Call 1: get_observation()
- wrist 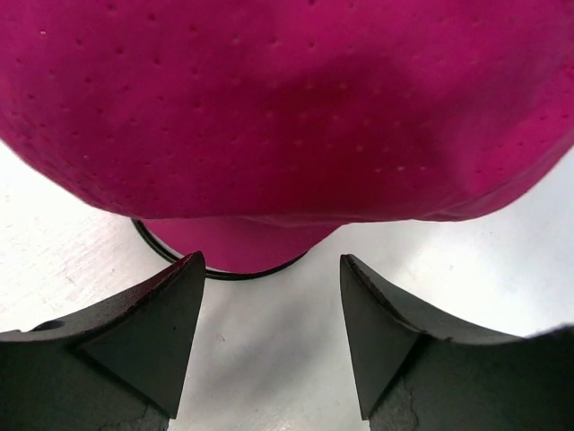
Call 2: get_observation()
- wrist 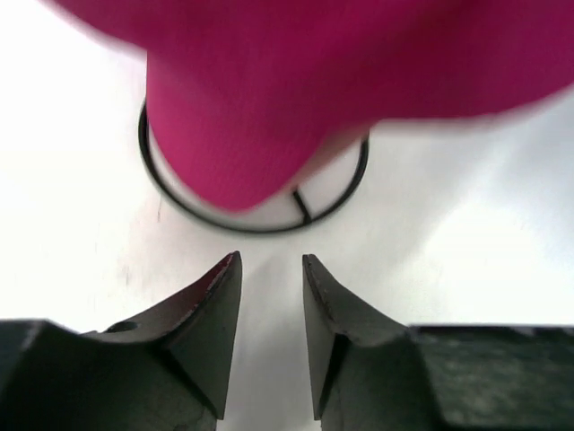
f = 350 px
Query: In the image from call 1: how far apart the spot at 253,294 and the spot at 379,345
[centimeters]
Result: 13.8
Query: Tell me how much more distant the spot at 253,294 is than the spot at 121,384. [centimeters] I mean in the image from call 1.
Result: 14.4
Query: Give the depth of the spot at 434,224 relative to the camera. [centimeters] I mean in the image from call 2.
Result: 22.0
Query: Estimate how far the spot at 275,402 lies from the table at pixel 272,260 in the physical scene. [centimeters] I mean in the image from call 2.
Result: 7.1
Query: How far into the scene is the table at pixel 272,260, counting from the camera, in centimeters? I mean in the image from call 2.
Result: 19.6
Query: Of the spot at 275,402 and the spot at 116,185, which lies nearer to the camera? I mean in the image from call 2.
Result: spot at 275,402
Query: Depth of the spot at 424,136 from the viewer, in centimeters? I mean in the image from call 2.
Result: 24.6
